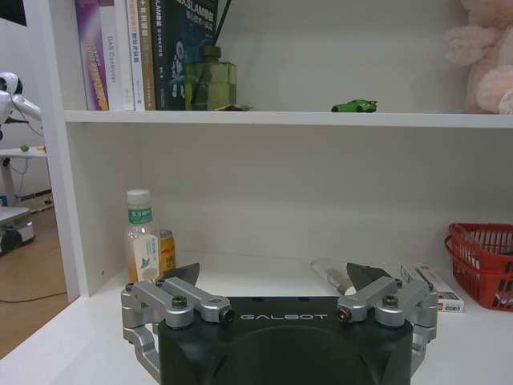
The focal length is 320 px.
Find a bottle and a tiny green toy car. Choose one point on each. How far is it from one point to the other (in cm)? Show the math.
Bottle: pixel (141, 234), depth ≈ 57.3 cm
Tiny green toy car: pixel (355, 106), depth ≈ 54.8 cm
Gap in the image plane ≈ 44.4 cm
Depth gap = 57.3 − 54.8 = 2.5 cm
Total distance = √(gap in the image plane² + depth gap²) = √(44.4² + 2.5²) = 44.5 cm
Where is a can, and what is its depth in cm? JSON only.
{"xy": [168, 261], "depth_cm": 67.0}
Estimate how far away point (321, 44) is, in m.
0.652
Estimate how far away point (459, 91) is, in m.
0.635
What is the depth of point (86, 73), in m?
0.554
